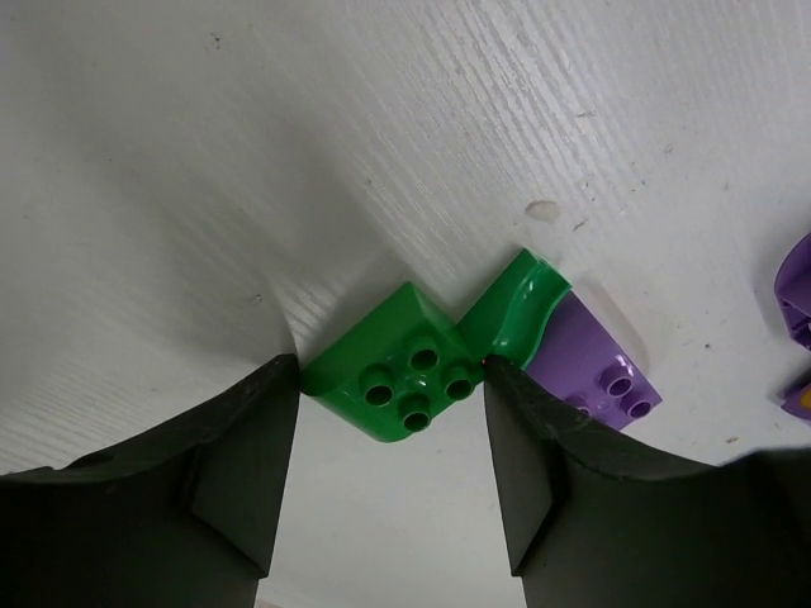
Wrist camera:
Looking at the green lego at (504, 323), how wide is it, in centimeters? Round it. roughly 2 cm
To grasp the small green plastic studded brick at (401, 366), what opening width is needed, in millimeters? Somewhere near 41 mm.
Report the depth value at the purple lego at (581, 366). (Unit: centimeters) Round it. Around 15 cm.
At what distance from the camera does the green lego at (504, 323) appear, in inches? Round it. Close to 6 in.
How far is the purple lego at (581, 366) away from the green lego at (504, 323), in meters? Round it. approx 0.03 m
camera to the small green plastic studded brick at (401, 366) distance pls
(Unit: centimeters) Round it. That's 13 cm.
